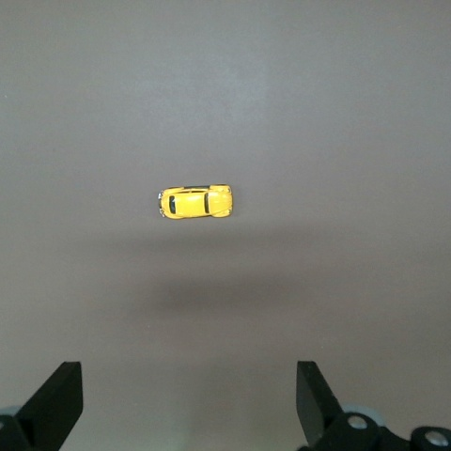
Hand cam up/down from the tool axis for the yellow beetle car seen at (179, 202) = up
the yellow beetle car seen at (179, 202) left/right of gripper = left
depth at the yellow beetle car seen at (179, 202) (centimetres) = 52.7
